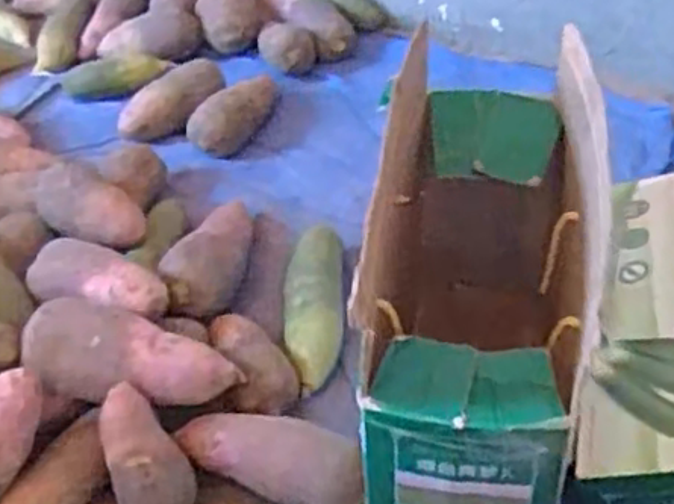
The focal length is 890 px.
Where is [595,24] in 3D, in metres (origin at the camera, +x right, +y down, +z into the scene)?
(0.356, -0.312, 1.176)

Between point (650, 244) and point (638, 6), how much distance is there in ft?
1.548

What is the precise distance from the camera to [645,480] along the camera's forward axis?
670 mm

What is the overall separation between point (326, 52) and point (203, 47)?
0.579ft

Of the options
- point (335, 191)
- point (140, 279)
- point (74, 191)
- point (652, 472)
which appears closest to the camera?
point (652, 472)

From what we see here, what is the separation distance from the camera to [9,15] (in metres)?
1.347

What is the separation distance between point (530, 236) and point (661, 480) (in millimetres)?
281

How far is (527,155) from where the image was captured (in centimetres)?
75.4

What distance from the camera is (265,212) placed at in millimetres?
1090

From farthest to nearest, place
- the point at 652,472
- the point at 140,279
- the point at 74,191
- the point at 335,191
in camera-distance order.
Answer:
the point at 335,191, the point at 74,191, the point at 140,279, the point at 652,472

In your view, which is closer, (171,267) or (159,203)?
(171,267)

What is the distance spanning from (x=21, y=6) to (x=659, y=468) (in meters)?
1.147

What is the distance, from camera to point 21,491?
2.595ft

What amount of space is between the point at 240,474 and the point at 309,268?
0.227m

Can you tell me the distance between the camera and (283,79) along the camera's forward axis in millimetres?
1243

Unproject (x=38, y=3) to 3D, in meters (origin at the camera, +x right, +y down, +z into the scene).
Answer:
(-0.463, -0.387, 1.366)

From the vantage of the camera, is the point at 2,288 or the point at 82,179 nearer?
the point at 2,288

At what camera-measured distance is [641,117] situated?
1.135 metres

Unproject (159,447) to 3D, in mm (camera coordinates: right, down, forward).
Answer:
(-151, 165, 796)

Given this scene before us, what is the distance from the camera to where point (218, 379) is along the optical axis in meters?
0.822

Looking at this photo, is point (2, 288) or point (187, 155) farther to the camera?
point (187, 155)

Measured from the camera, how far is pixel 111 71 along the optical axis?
1.234m

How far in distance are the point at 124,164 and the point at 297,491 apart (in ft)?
1.514
